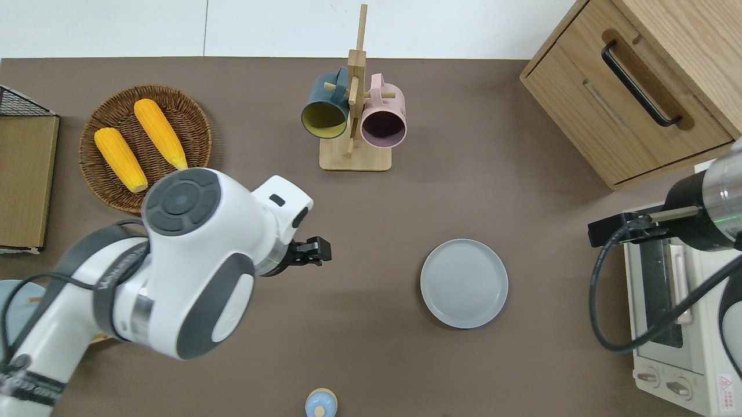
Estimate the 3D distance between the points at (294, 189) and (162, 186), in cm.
17.8
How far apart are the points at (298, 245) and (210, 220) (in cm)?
24.2
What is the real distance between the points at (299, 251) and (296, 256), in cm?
0.9
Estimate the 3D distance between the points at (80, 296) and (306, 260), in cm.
29.4
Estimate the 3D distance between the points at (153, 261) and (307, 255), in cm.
28.3
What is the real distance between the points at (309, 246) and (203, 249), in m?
0.23
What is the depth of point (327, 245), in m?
0.62
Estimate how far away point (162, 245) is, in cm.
34.1
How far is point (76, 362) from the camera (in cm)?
38.8
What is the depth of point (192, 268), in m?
0.35
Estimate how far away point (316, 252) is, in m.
0.57
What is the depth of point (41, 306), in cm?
36.6
